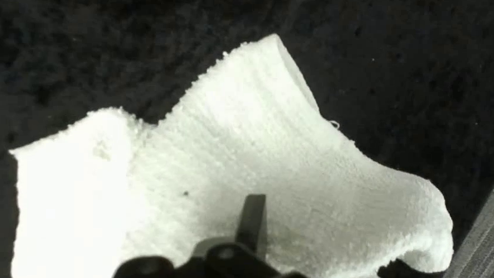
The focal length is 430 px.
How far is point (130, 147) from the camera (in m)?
0.185
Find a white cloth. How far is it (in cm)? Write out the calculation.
Pixel: (254, 142)
Edges: (17, 207), (380, 164)
Apparent size = sqrt((380 - 17)^2 + (207 - 164)^2) = 366 px
Actual size ≈ 17.4 cm
Distance from the camera = focal length * actual size / apparent size = 430 * 17.4 / 366 = 20.4 cm
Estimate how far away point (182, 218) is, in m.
0.174
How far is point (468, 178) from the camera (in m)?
0.240
